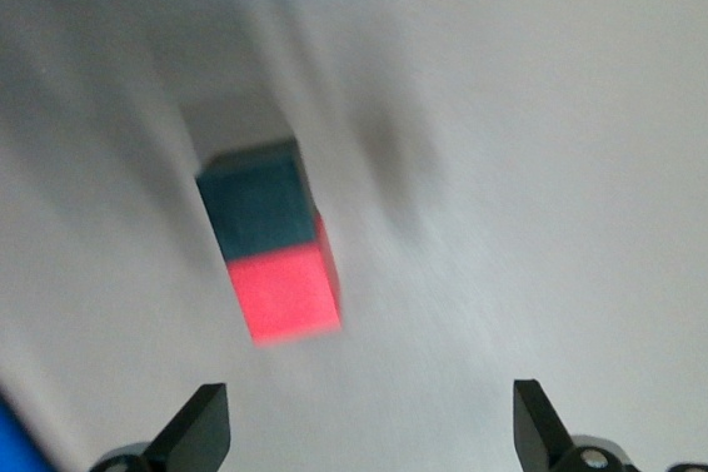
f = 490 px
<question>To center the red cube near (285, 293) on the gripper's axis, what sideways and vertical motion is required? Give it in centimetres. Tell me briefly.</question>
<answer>It's 3.3 cm to the left and 2.8 cm up.</answer>
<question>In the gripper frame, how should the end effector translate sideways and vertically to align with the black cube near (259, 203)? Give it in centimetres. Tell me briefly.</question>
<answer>You'd move 3.9 cm to the left and 6.2 cm up.</answer>
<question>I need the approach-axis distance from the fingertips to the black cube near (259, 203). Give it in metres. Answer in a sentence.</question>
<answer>For the fingertips to be even with the black cube near (259, 203), the arm must advance 0.014 m.</answer>
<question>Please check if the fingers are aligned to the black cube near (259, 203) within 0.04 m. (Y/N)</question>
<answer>N</answer>
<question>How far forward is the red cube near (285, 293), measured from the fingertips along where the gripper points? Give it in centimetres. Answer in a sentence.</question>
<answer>The along-axis distance from the fingertips to the red cube near (285, 293) works out to 2.1 cm.</answer>
